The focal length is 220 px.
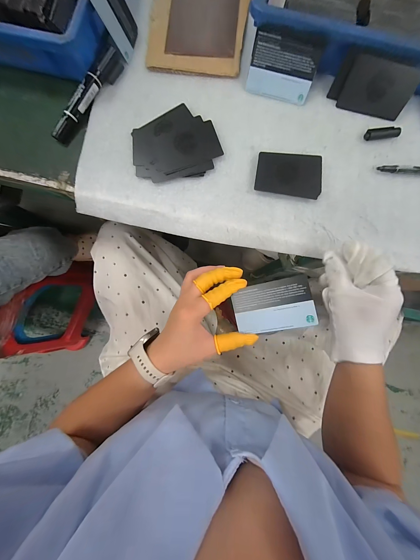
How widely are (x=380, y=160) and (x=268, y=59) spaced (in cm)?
19.9

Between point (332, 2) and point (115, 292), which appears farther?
point (115, 292)

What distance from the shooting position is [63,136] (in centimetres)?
29.1

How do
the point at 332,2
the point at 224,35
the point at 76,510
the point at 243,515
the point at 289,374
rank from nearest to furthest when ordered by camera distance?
the point at 76,510, the point at 243,515, the point at 332,2, the point at 224,35, the point at 289,374

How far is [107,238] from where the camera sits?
1.430ft

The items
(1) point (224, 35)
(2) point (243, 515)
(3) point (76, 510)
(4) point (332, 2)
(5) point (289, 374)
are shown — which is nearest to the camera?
(3) point (76, 510)

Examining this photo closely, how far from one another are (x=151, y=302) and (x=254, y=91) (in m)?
0.378

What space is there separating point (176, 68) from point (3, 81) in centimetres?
23.2

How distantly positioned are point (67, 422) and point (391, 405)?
1326 millimetres

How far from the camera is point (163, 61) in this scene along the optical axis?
29.4 centimetres

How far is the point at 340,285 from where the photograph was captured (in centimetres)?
24.6

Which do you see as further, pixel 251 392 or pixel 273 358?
pixel 273 358

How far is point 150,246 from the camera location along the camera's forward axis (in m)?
0.488

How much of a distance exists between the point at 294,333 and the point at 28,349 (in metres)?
0.796

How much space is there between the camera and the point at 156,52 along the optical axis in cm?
29.2

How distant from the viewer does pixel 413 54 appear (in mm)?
251

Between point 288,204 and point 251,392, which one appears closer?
point 288,204

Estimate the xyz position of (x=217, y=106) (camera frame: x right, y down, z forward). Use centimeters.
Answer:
(1.1, -24.0, 29.7)

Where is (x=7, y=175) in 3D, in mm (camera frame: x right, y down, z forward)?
(-270, -140, 292)

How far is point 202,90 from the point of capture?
11.78 inches

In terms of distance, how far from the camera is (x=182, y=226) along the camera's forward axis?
0.969ft

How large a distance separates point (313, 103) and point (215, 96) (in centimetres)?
13.8

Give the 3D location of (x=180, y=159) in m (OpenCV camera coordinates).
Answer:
(-0.039, -0.161, 0.288)
